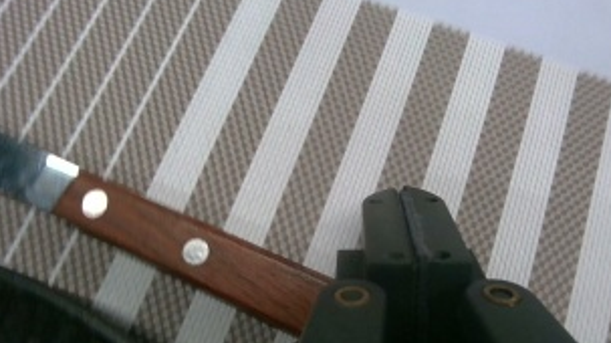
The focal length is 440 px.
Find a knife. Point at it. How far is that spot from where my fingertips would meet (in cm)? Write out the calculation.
Where the fingertips would meet: pixel (392, 224), depth ≈ 11.2 cm
Knife: pixel (194, 251), depth ≈ 10.0 cm
Forward = object depth − fingertip depth = 10.0 − 11.2 = -1.2 cm
Right of the fingertips ≈ -4.6 cm
Down from the fingertips ≈ 0.5 cm
Straight-line distance = √(forward² + right² + down²) = √((-1.2)² + (-4.6)² + 0.5²) = 4.8 cm
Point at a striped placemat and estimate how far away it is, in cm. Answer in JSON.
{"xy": [497, 140], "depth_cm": 12.3}
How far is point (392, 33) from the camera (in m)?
0.130
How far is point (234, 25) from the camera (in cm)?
12.8
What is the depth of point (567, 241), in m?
0.116
